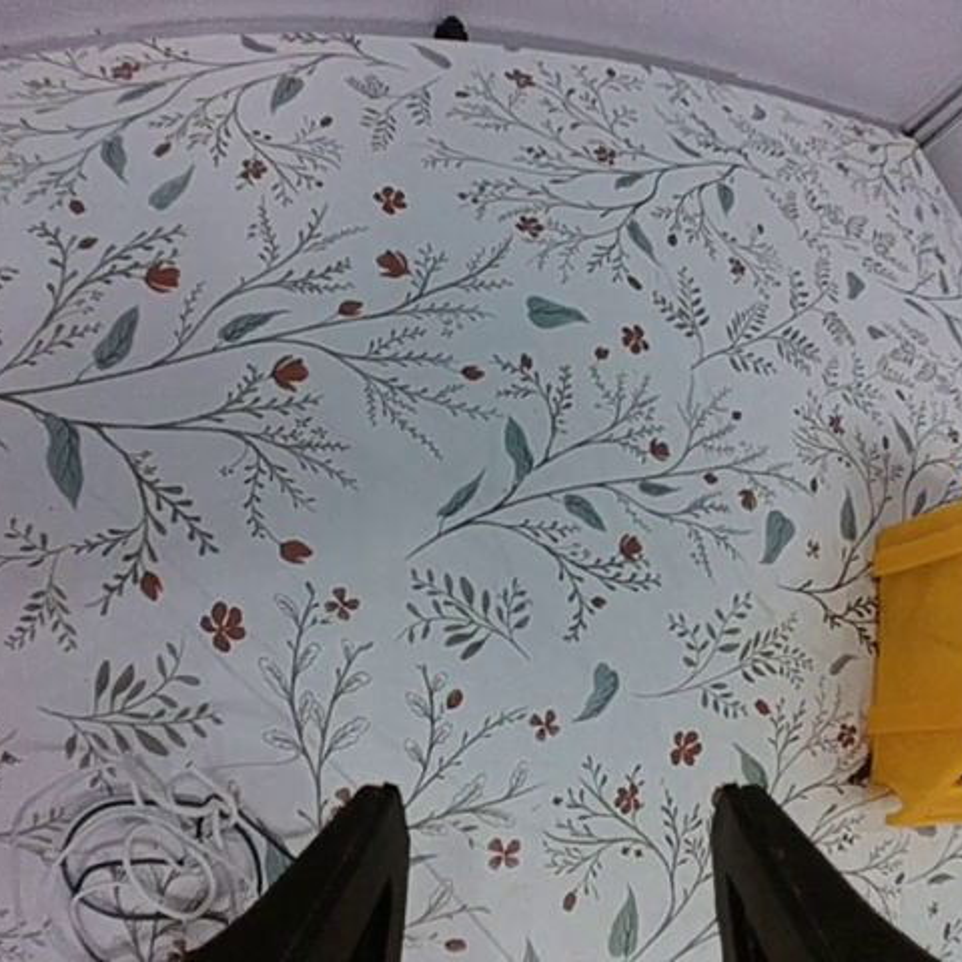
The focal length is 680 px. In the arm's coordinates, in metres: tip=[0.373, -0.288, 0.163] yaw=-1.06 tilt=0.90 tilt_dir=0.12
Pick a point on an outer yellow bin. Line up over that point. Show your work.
Outer yellow bin: pixel (932, 690)
Going straight down, the gripper lands at: (373, 757)
Error right in the image ≈ 0.257 m
Error up in the image ≈ 0.019 m
Image right, in the arm's axes = (cos(yaw), sin(yaw)) = (cos(-1.06), sin(-1.06)) = (0.489, -0.872)
Image up, in the arm's axes = (-sin(yaw), cos(yaw)) = (0.872, 0.489)
Move = error right × image right + error up × image up = 0.257 × (0.489, -0.872) + 0.019 × (0.872, 0.489) = (0.142, -0.215) m
Target = tip + move = (0.373, -0.288) + (0.142, -0.215) = (0.515, -0.503) m
Length of the move = √(0.142² + (-0.215)²) = 0.258 m
Lined up already (within 0.02 m)? 0.258 ≥ 0.02, so no
